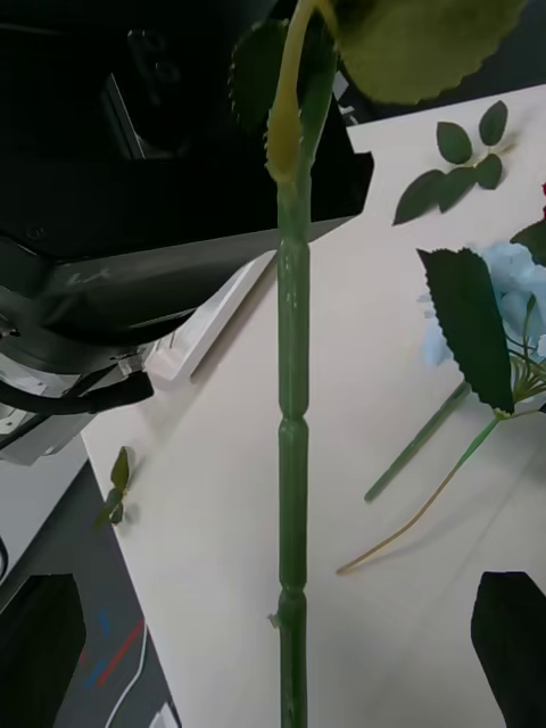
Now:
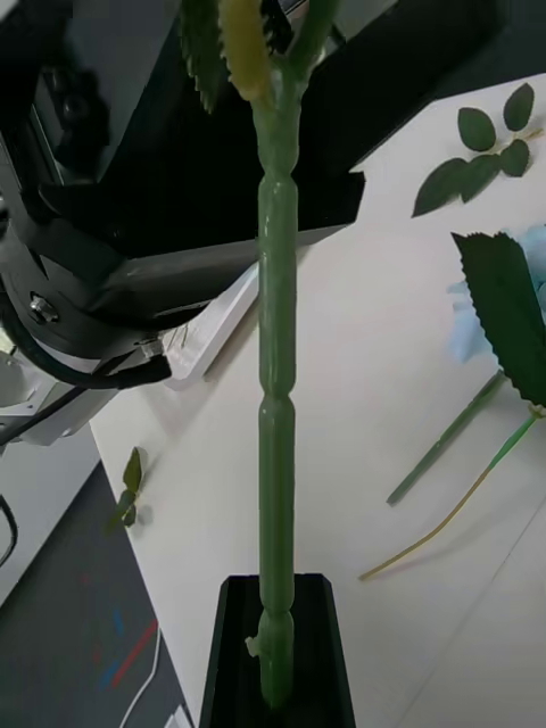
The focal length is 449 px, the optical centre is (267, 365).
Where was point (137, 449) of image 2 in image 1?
[124, 449]
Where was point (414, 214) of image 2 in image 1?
[395, 222]
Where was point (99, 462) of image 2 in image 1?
[87, 461]
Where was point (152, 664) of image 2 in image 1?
[139, 662]
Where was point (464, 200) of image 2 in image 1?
[442, 210]
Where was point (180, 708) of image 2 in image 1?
[166, 705]
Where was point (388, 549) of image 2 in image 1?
[364, 544]
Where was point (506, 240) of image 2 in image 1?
[470, 255]
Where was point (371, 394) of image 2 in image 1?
[351, 396]
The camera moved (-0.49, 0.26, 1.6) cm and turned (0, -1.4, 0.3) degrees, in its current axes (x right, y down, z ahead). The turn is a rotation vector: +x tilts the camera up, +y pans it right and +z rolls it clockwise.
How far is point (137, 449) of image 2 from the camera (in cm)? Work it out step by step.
In image 1: (124, 449)
Lens distortion: small
With the camera's turn undone = (124, 449) rotated by (0, 1.4, -0.3) degrees = (136, 449)
Disparity in x = 136 - 137 = -1 px, too small to triangulate
Estimated depth ≈ 69.0 cm
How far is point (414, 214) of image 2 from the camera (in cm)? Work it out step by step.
In image 1: (395, 222)
Lens distortion: small
With the camera's turn undone = (395, 222) rotated by (0, 1.4, -0.3) degrees = (406, 220)
Disparity in x = 406 - 414 = -8 px, too small to triangulate
Estimated depth ≈ 51.1 cm
